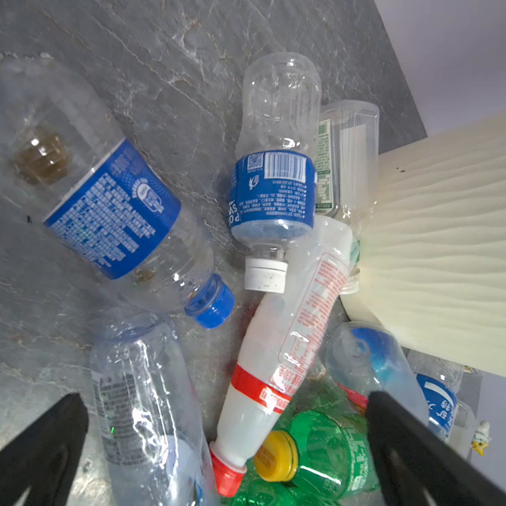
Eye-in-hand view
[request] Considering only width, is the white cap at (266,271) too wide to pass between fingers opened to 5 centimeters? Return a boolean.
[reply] False
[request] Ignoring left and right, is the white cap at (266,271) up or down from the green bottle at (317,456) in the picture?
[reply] Up.
